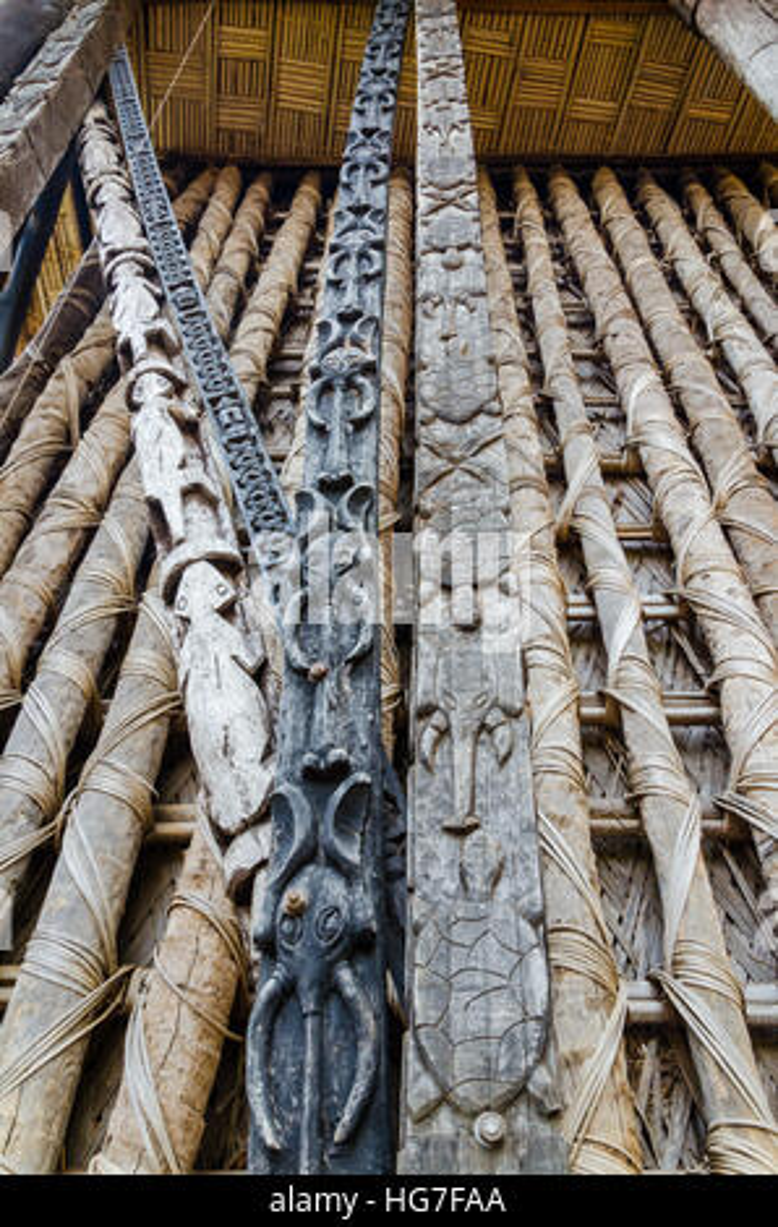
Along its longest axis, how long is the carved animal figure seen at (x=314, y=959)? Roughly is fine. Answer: I'd put the carved animal figure seen at (x=314, y=959) at 0.6 metres.
